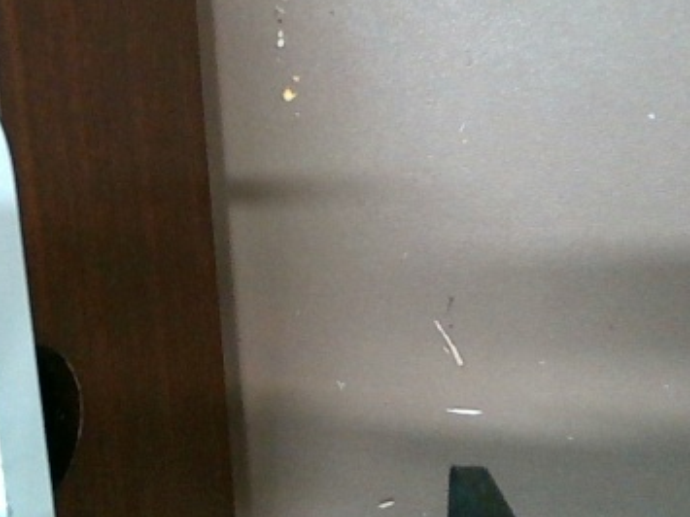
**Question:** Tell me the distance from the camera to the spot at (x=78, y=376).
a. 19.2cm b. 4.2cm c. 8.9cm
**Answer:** a. 19.2cm

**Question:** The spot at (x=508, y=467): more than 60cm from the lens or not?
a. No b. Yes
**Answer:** a. No

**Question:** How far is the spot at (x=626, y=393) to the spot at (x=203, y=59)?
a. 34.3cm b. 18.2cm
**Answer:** b. 18.2cm

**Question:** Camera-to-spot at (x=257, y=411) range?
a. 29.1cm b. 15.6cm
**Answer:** a. 29.1cm

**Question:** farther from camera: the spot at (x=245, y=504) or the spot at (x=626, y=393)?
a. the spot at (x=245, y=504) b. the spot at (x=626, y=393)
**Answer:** a. the spot at (x=245, y=504)

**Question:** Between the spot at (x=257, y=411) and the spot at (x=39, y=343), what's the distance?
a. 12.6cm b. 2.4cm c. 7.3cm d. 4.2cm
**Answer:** a. 12.6cm

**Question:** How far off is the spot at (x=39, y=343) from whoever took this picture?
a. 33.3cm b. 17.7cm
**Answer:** b. 17.7cm

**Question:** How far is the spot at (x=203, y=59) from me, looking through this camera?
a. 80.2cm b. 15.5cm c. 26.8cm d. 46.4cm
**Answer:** c. 26.8cm

